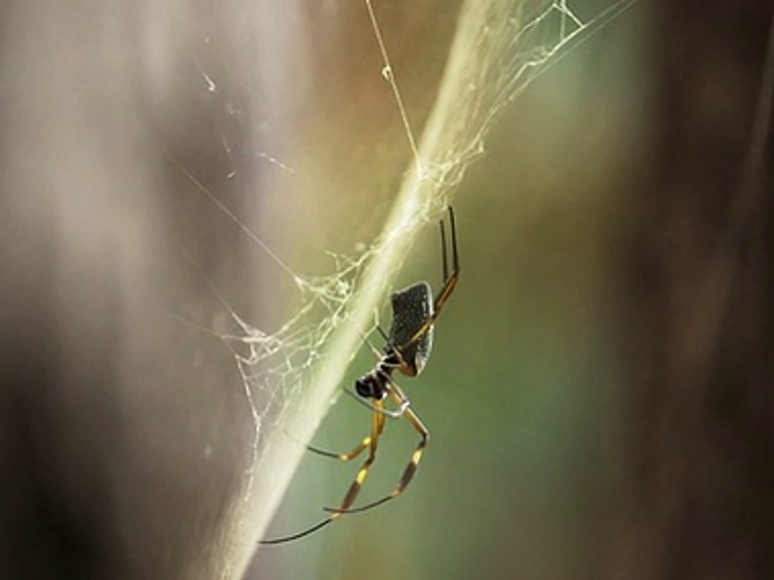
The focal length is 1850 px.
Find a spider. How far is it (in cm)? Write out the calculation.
Pixel: (383, 381)
Endpoints: (306, 536), (453, 210)
Span in pixels = √((453 − 306)² + (536 − 210)²) = 358 px
True span ≈ 7.0 cm
Distance = focal length × true span ÷ span in pixels = 1850 × 7.0 ÷ 358 = 36.2 cm
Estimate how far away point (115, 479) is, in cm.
33.7
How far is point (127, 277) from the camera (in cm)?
34.1
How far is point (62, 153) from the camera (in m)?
0.32
